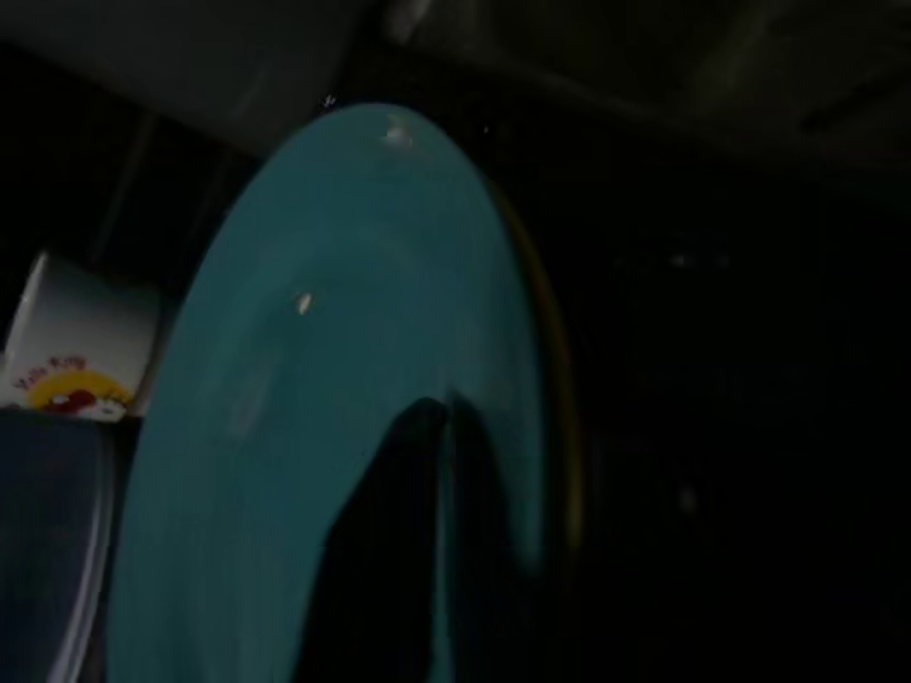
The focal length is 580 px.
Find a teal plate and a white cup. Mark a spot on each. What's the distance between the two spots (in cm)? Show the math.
Teal plate: at (359, 288), depth ≈ 15.6 cm
White cup: at (80, 337), depth ≈ 29.1 cm
Offset in the image plane ≈ 16.4 cm
Depth offset = 29.1 - 15.6 = 13.5 cm
Total distance = √(offset in the image plane² + depth offset²) = √(16.4² + 13.5²) = 21.2 cm
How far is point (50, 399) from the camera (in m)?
0.297
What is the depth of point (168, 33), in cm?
24.3
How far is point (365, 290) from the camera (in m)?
0.153
